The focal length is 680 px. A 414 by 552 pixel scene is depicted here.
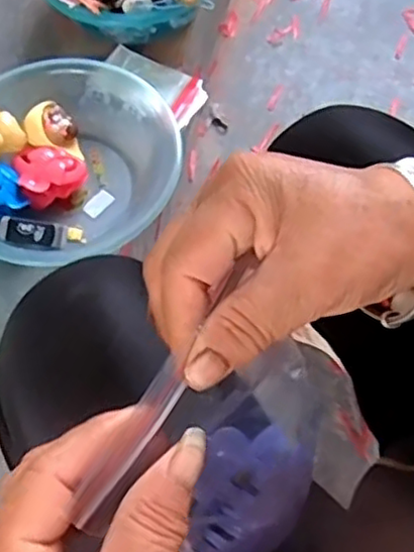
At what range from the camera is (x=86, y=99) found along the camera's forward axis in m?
0.743

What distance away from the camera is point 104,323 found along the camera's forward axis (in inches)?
14.62

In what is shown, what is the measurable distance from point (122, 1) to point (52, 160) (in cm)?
20.6

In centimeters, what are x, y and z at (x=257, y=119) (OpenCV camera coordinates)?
(7.6, -23.4, 99.9)

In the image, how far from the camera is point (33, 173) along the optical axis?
0.688 m

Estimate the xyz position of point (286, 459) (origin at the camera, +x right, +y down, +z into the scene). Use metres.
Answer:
(0.037, 0.086, 0.328)

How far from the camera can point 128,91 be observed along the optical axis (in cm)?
71.9

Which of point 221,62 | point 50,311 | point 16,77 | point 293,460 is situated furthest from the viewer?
point 221,62

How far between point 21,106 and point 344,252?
0.607 m

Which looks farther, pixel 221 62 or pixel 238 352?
pixel 221 62

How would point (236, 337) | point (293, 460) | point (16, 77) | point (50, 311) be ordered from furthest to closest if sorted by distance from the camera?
1. point (16, 77)
2. point (50, 311)
3. point (293, 460)
4. point (236, 337)

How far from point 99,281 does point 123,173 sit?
34.9 centimetres

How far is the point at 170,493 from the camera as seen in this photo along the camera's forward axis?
215mm

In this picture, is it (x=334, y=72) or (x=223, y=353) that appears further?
(x=334, y=72)

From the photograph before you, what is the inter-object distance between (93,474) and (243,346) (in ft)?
0.213

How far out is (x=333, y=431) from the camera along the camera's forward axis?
80.6cm

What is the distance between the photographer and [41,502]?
0.211 meters

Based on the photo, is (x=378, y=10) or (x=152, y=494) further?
(x=378, y=10)

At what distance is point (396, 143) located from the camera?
41.9 cm

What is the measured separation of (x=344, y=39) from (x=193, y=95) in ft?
1.397

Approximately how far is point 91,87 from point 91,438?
580mm

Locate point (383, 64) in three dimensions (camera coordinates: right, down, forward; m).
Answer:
(0.276, -0.332, 1.049)

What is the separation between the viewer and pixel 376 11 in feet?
3.597
